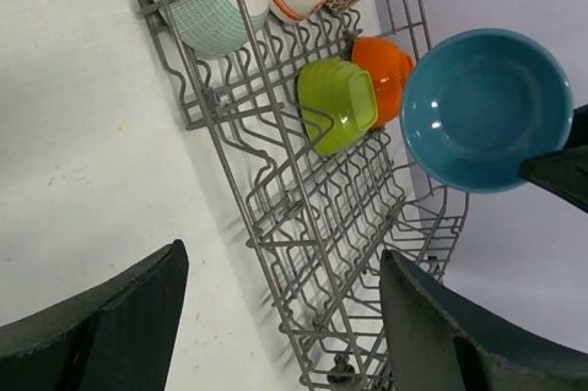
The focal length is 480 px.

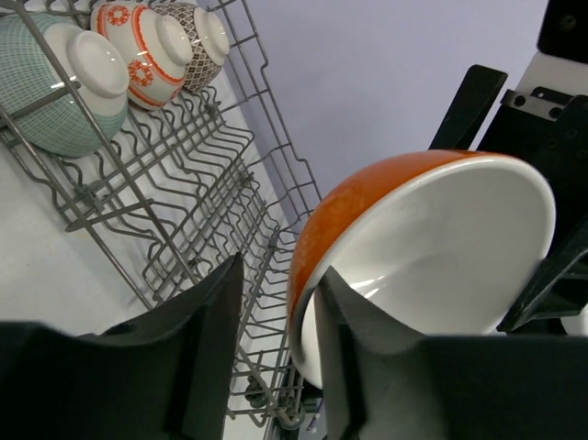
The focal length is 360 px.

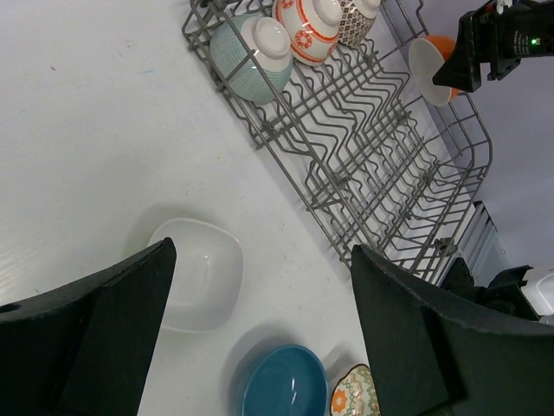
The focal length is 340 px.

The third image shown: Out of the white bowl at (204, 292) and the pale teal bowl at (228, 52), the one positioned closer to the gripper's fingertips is the white bowl.
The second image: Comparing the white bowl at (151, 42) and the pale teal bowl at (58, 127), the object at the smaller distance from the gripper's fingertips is the pale teal bowl.
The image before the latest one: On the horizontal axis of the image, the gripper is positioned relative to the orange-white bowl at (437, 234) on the left.
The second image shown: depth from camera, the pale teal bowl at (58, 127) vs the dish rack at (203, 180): closer
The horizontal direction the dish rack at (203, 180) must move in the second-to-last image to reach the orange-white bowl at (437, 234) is right.
